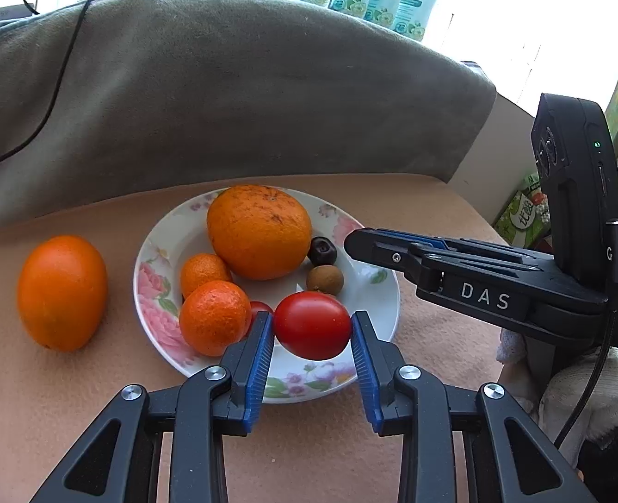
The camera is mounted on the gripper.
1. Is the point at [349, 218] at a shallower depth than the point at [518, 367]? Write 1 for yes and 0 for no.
0
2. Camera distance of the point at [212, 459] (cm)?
4.9 centimetres
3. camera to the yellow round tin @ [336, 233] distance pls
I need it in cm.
Not in view
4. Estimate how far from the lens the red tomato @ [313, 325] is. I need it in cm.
10.9 centimetres
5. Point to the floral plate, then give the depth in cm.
[377, 304], 19.0 centimetres
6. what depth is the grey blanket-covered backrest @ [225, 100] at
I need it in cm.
19.6 centimetres
